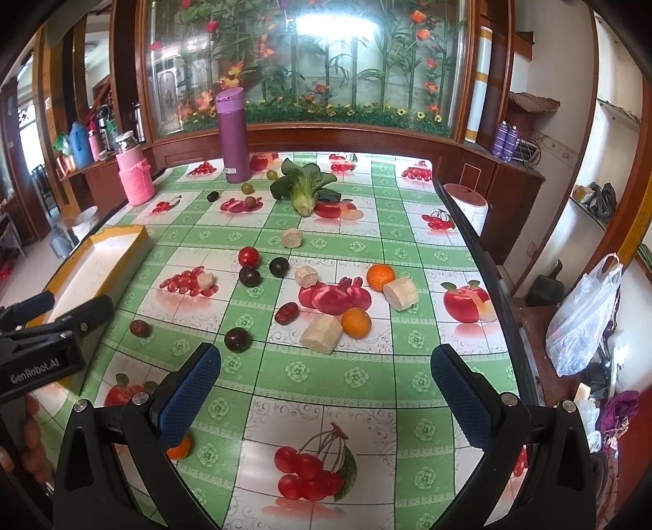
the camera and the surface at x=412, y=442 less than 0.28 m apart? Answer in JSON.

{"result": true}

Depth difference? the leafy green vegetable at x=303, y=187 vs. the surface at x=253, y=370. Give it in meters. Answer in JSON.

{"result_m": 0.195}

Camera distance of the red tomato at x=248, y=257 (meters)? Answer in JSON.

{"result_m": 0.311}

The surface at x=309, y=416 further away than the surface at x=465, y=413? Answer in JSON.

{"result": true}

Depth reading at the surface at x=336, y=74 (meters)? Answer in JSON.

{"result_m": 0.986}

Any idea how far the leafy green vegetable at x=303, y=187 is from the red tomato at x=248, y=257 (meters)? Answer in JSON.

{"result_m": 0.183}

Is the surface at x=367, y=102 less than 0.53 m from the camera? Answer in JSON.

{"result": false}

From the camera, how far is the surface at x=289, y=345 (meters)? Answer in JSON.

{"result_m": 0.253}

